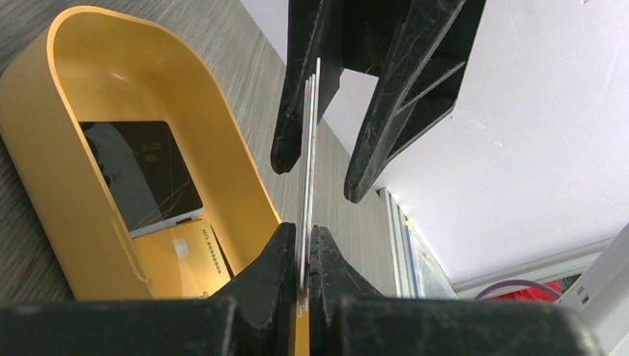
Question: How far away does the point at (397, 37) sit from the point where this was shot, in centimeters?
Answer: 14.8cm

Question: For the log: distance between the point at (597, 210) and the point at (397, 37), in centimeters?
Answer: 64.8cm

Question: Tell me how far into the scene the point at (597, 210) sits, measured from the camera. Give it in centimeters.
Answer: 64.2cm

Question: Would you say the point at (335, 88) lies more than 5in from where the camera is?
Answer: Yes

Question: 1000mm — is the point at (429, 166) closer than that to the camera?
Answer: Yes

